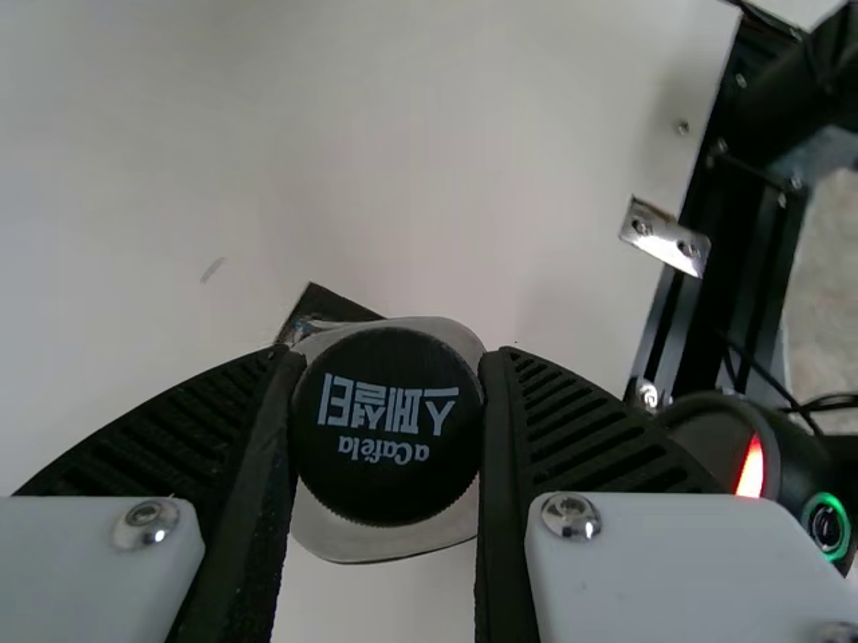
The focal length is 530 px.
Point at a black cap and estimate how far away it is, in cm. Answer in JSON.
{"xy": [385, 427], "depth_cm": 10.3}
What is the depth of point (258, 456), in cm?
8.8
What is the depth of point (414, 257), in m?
0.35
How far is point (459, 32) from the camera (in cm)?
39.7
